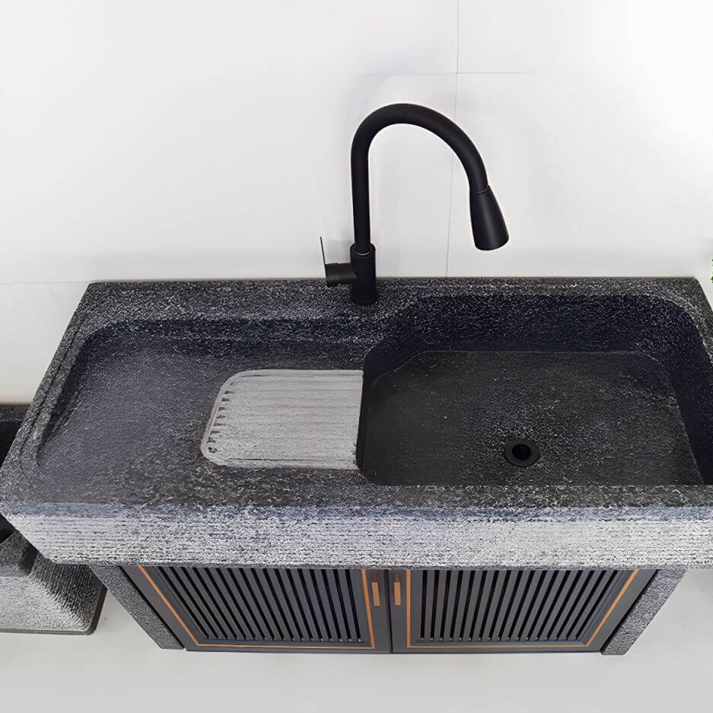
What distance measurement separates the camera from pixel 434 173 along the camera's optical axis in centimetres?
122

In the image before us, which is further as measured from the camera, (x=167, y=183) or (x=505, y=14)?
(x=167, y=183)

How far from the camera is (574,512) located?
3.39 feet

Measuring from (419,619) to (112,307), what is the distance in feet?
2.92

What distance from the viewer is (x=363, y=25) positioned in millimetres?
1066

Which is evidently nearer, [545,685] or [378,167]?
[378,167]

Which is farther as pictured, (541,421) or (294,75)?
(541,421)

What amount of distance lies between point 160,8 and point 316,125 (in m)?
0.28

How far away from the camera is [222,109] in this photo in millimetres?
1157

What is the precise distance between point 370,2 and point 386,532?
0.79 m

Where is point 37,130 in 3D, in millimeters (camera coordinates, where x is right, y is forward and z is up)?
(-523, 1194, 371)

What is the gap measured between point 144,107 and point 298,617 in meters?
1.03

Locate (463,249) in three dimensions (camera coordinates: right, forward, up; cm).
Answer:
(20, 132, 20)

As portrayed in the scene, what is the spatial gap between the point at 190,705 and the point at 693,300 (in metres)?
1.38

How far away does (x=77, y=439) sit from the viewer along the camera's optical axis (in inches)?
48.7

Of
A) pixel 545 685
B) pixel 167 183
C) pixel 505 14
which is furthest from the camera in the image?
pixel 545 685

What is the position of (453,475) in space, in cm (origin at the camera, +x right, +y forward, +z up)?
(18, 128, -22)

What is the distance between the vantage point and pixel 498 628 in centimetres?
152

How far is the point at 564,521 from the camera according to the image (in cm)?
105

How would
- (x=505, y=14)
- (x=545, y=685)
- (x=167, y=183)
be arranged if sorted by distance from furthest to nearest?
(x=545, y=685) → (x=167, y=183) → (x=505, y=14)

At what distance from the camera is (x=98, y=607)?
1.75m

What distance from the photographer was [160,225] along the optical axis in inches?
51.8

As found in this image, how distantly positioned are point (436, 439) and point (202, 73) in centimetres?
74
